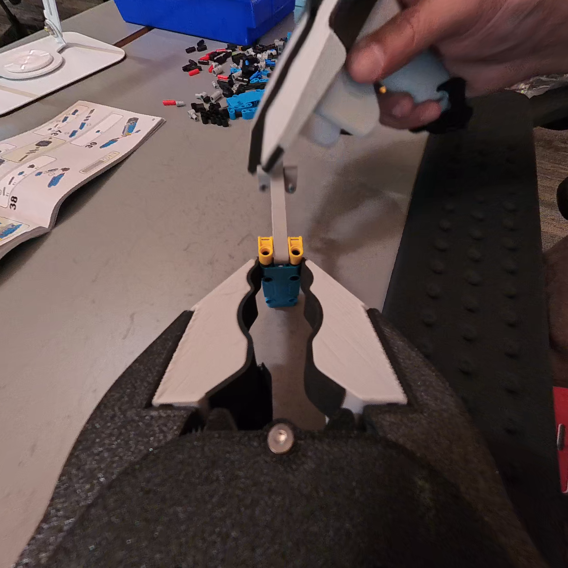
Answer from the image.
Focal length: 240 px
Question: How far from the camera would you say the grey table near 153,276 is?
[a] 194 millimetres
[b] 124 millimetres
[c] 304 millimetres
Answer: [a] 194 millimetres

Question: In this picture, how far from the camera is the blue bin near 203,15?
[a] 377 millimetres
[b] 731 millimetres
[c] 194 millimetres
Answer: [a] 377 millimetres

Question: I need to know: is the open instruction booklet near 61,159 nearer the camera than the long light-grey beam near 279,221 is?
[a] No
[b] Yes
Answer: [a] No

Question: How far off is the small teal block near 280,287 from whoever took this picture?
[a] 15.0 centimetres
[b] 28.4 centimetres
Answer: [a] 15.0 centimetres

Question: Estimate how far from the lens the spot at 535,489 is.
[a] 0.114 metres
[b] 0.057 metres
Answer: [a] 0.114 metres

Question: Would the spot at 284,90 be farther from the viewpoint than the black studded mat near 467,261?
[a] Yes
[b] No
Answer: [b] No

